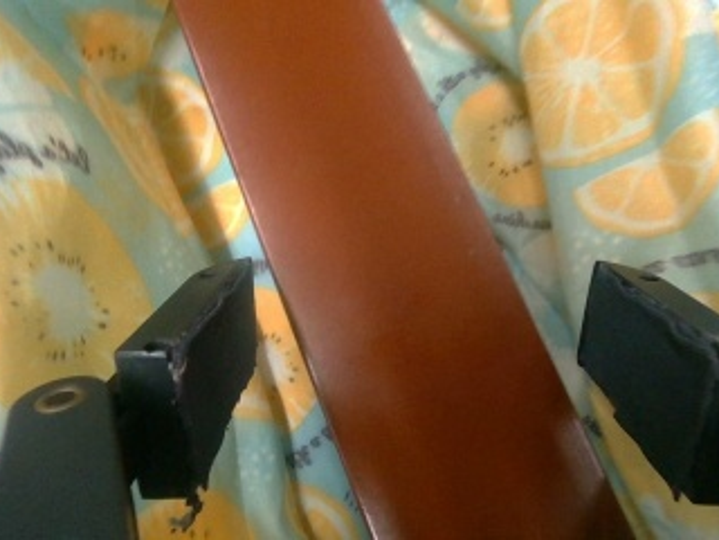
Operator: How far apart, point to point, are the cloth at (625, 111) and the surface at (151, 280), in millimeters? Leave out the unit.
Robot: 121
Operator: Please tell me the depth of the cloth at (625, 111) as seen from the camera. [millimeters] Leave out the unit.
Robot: 113
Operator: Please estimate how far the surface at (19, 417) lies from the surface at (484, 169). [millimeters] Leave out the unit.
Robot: 146
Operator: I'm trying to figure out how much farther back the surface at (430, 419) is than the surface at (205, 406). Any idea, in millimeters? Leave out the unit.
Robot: 24
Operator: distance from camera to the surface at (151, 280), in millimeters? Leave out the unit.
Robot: 121
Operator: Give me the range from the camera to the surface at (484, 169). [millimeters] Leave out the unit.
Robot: 166
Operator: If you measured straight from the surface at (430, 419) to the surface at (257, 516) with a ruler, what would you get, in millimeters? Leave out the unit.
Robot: 68
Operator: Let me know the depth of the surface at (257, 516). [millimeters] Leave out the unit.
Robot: 136
